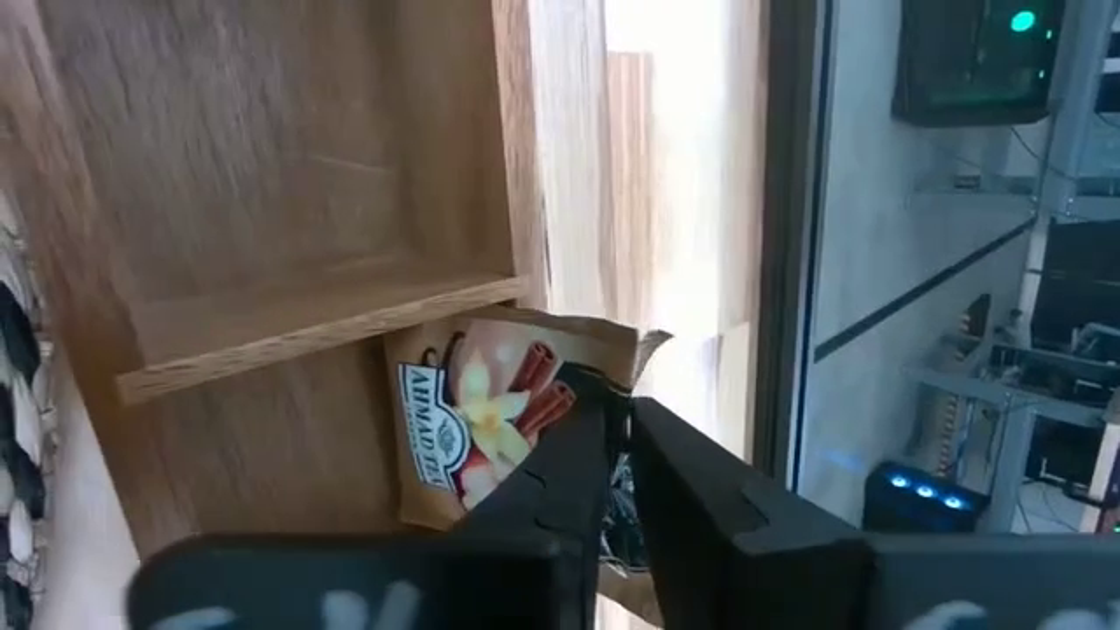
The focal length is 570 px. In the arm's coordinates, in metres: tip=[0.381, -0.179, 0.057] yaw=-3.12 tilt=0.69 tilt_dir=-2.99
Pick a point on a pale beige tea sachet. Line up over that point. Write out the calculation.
Pale beige tea sachet: at (473, 412)
Where the gripper would land: (455, 338)
Error right in the image ≈ -0.016 m (measured in the arm's xy plane; from this camera angle, the point appears right of the landing spot)
Error up in the image ≈ -0.004 m
Image right, in the arm's axes = (cos(yaw), sin(yaw)) = (cos(-3.12), sin(-3.12)) = (-1.000, -0.022)
Image up, in the arm's axes = (-sin(yaw), cos(yaw)) = (0.022, -1.000)
Move = error right × image right + error up × image up = -0.016 × (-1.000, -0.022) + (-0.004) × (0.022, -1.000) = (0.016, 0.004) m
Goal = tip + move = (0.381, -0.179) + (0.016, 0.004) = (0.397, -0.175) m
Distance to move = √(0.016² + 0.004²) = 0.016 m
Lined up already (within 0.02 m)? 0.016 < 0.02, so yes
